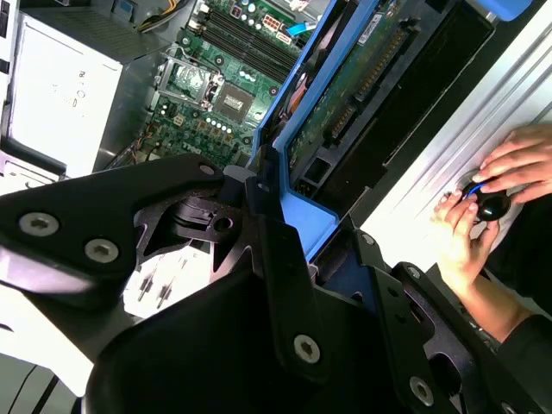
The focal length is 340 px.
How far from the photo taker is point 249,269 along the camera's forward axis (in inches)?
3.47

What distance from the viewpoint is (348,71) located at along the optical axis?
0.130m

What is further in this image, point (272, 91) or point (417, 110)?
point (272, 91)

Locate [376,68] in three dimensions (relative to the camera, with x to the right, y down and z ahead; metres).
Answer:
(0.035, -0.047, 0.116)

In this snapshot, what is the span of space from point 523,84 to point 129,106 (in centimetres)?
48.5

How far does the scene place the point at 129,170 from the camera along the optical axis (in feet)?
0.301

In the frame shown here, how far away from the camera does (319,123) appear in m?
0.137

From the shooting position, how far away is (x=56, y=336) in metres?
0.062

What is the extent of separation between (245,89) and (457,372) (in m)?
0.394

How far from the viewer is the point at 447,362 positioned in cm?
9.9

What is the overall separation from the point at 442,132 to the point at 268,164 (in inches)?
16.34

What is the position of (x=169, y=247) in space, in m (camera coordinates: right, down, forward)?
(-0.032, 0.013, 0.104)

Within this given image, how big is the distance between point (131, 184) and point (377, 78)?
86 mm

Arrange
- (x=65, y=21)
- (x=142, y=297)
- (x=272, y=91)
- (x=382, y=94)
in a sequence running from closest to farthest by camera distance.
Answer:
(x=382, y=94), (x=65, y=21), (x=272, y=91), (x=142, y=297)

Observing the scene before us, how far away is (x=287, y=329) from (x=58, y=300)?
0.044 metres

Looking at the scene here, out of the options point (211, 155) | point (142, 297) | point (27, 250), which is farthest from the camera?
point (142, 297)

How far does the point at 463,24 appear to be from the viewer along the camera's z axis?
104 mm

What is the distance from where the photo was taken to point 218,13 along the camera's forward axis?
1.246 ft

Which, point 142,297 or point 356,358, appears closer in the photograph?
point 356,358

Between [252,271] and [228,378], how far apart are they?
3.0 cm

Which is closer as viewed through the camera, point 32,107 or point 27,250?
point 27,250

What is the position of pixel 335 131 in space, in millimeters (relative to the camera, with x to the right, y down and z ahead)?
(23, -27, 126)

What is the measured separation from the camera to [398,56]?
11.1 centimetres
